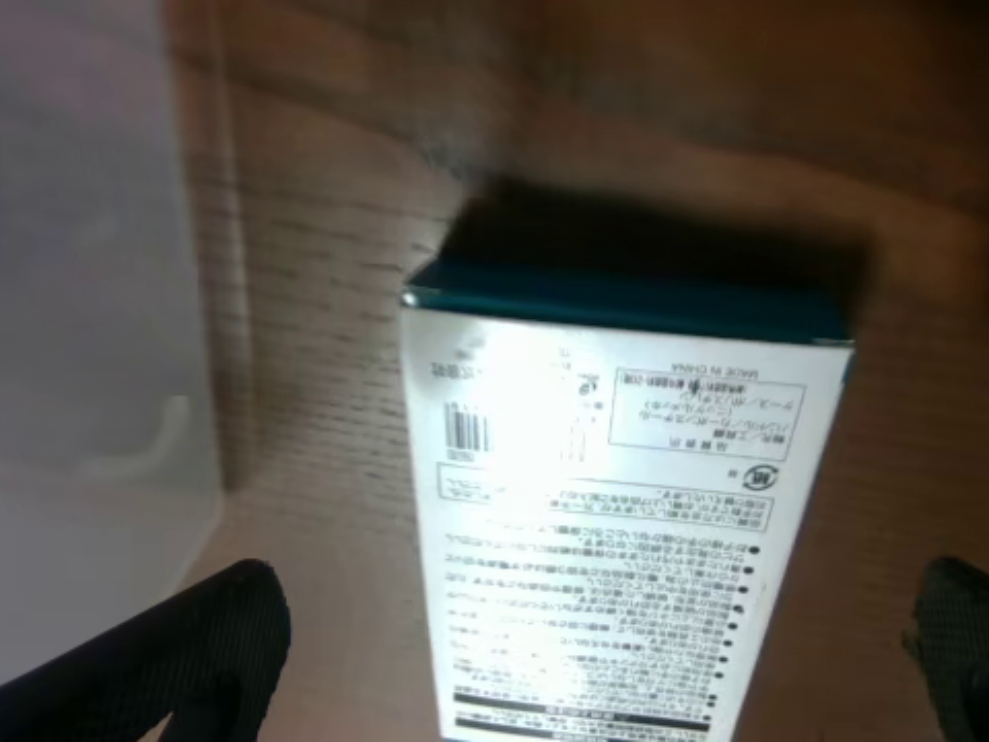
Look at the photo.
Q: Find: distance between gripper tips and the box located at column 623, row 398.
A: 2.5 cm
B: 5.5 cm
C: 3.7 cm
A: C
